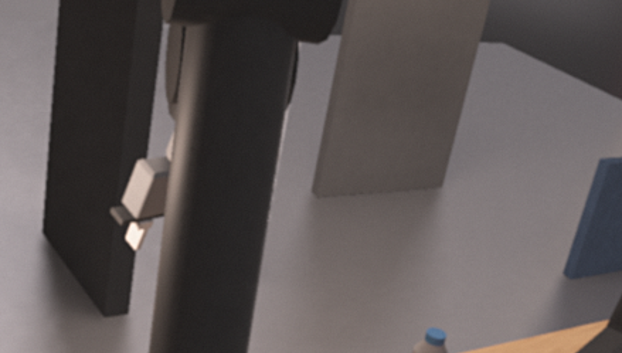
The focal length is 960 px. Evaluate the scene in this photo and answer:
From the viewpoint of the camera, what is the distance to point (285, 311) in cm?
292.8

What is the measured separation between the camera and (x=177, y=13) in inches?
24.30

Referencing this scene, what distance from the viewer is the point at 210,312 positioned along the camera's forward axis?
68.7 centimetres

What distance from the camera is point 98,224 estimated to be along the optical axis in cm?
270.6
